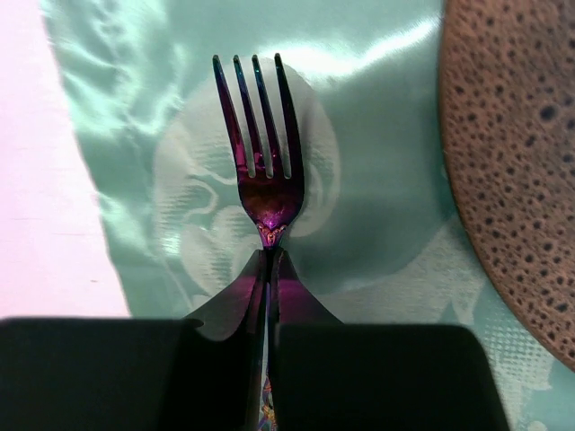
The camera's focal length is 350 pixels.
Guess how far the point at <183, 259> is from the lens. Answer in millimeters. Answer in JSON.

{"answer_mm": 170}

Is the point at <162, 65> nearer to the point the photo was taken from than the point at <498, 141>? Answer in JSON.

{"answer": false}

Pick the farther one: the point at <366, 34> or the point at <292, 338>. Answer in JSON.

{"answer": "point at <366, 34>"}

